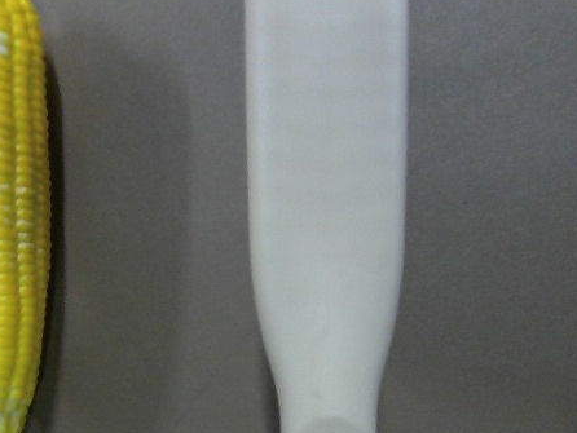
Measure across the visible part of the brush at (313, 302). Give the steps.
Actual size ≈ 3.0 cm
Edges: (256, 302), (397, 302)
Size in pixels = 397 − 256 = 141 px
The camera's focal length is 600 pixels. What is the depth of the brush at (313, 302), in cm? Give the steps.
Depth = focal length × actual size ÷ size in pixels = 600 × 3.0 ÷ 141 = 12.8 cm
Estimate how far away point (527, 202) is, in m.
0.207
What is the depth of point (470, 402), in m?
0.212
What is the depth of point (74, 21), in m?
0.241
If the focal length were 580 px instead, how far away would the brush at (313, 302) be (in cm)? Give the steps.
Depth = focal length × actual size ÷ size in pixels = 580 × 3.0 ÷ 141 = 12.3 cm
